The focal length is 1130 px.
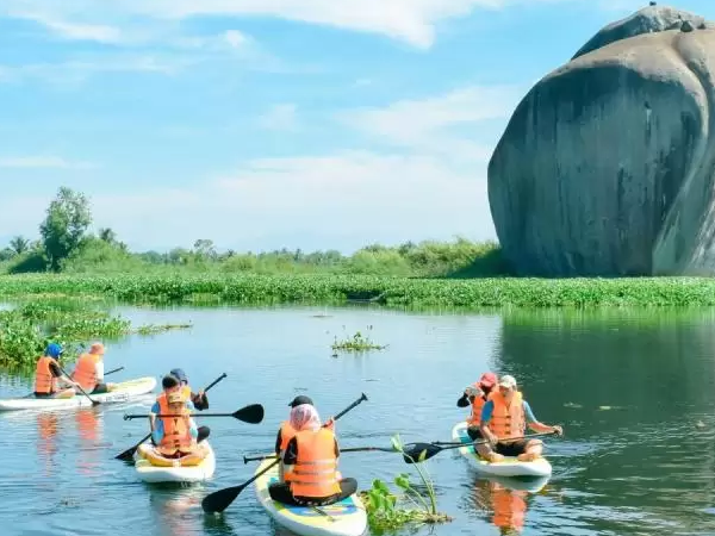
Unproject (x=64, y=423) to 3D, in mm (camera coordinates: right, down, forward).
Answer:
(-5103, 2708, 20122)

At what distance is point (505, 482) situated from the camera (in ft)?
48.9

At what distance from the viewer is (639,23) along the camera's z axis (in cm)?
6576

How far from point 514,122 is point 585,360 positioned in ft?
128

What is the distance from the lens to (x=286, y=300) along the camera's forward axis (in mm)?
52871

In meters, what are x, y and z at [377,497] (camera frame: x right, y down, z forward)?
(0.22, 2.51, 12.54)

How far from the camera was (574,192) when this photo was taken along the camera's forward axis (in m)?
61.2

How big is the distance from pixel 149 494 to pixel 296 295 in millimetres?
38921

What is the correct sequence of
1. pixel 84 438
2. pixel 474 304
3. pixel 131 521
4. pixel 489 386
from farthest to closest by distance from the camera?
1. pixel 474 304
2. pixel 84 438
3. pixel 489 386
4. pixel 131 521

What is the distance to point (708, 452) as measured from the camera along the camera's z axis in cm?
1681

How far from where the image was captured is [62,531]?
41.6ft

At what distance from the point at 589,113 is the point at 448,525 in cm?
5008

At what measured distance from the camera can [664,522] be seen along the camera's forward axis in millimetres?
12807

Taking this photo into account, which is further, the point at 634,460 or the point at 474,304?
the point at 474,304

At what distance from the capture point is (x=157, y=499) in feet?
46.8

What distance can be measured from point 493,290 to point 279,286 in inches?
451

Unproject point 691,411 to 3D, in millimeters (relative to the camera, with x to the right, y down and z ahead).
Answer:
(6026, 2587, 20378)

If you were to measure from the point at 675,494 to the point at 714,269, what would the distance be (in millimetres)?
48027

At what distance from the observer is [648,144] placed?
191ft

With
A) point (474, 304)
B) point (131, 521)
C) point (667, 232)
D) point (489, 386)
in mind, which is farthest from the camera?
point (667, 232)

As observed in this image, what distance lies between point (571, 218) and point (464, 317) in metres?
22.4

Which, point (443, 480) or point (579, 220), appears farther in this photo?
point (579, 220)
